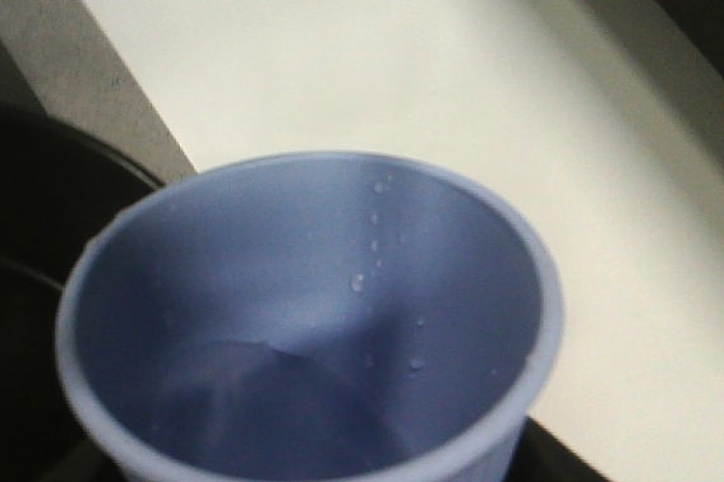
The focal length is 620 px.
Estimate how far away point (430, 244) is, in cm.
15.1
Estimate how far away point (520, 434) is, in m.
0.103
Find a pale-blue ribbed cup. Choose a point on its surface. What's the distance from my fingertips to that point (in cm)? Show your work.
Where the fingertips would meet: pixel (324, 462), depth ≈ 11.7 cm
Pale-blue ribbed cup: pixel (308, 341), depth ≈ 17.2 cm
Forward = object depth − fingertip depth = 17.2 − 11.7 = 5.5 cm
Right of the fingertips ≈ -0.4 cm
Down from the fingertips ≈ -1.8 cm
Distance = √(forward² + right² + down²) = √(5.5² + (-0.4)² + (-1.8)²) = 5.8 cm
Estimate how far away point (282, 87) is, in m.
0.437
